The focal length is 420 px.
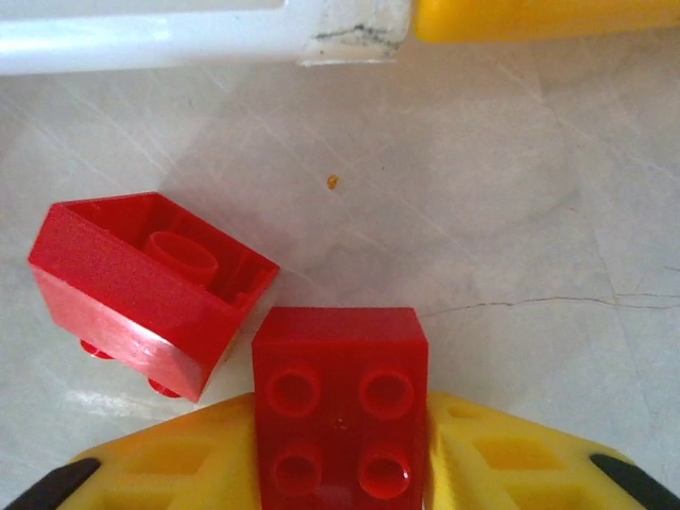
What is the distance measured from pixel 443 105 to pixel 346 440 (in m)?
0.067

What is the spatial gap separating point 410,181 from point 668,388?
2.95 inches

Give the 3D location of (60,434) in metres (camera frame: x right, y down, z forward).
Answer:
(-0.068, 0.044, 0.103)

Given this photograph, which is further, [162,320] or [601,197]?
[601,197]

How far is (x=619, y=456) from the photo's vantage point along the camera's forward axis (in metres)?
0.063

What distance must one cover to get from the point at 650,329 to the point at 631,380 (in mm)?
12

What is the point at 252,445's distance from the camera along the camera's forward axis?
7.6 centimetres

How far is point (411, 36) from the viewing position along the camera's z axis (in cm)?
8.0

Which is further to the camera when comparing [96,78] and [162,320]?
[96,78]

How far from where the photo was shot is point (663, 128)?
0.268 feet

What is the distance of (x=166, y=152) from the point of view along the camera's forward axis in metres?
0.087

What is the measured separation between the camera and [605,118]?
0.082m

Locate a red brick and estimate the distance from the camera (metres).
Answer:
(340, 393), 0.075 metres

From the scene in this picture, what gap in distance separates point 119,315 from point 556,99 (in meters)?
0.087

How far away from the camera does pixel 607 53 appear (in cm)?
7.9

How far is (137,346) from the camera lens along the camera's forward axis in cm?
6.8

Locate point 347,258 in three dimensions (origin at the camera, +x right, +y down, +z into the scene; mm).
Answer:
(3, 0, 90)
